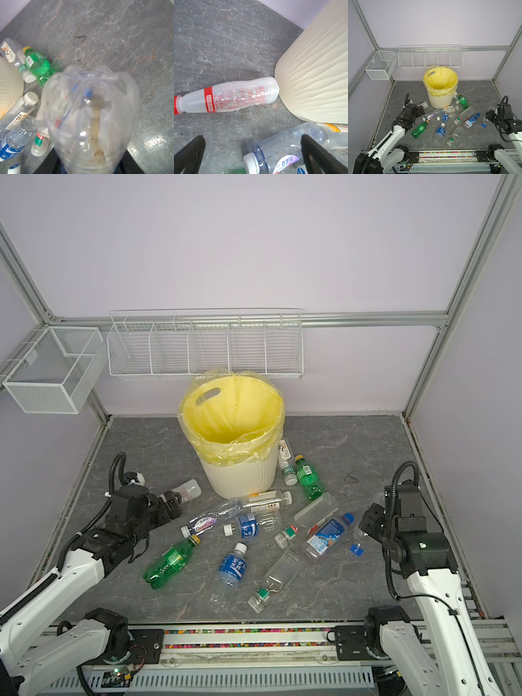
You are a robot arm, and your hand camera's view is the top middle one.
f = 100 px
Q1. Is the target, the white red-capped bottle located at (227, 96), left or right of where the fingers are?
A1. left

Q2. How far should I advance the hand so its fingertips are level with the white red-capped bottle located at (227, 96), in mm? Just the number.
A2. 85

